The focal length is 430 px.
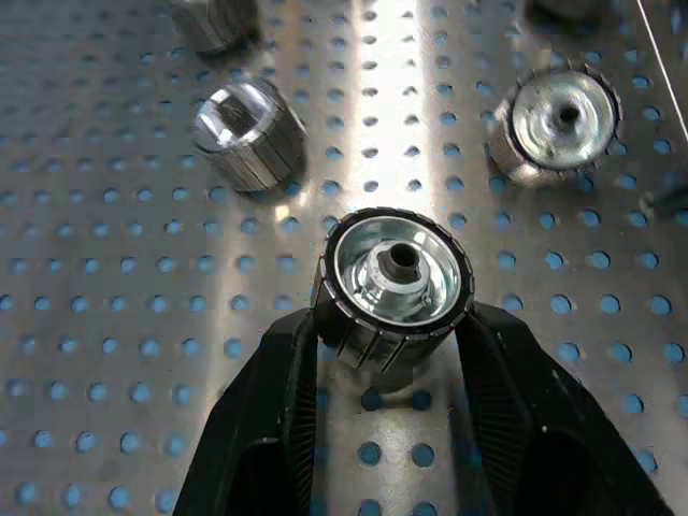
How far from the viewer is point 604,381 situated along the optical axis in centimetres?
11.8

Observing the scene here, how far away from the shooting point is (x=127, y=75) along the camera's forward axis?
194mm

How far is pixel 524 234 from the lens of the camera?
138 mm

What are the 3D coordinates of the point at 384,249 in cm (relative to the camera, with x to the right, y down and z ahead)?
(0.9, -0.2, 9.8)

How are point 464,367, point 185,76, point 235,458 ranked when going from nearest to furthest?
point 235,458 < point 464,367 < point 185,76

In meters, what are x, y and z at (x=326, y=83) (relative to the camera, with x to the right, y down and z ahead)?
(-0.007, -0.073, 0.176)

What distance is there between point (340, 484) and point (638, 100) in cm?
16.8

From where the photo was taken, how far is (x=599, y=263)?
13.2 cm

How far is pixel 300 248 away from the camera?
14.6 centimetres

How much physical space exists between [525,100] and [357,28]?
0.088 meters

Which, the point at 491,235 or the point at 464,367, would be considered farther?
the point at 491,235

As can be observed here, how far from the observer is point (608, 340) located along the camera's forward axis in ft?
0.401

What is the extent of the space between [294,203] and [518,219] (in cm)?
7.7

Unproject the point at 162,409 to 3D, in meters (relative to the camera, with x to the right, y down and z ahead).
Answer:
(-0.054, 0.045, 0.127)

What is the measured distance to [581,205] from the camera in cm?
14.0

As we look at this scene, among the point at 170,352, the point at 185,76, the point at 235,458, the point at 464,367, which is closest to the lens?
the point at 235,458

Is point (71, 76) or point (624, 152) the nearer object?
point (624, 152)

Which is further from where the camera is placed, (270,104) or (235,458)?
(270,104)

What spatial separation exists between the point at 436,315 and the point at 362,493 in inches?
2.13

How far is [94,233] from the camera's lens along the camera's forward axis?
15.7cm

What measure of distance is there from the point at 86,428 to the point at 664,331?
0.567ft

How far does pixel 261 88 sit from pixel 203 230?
0.183 feet

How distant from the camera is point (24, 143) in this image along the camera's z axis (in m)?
0.183
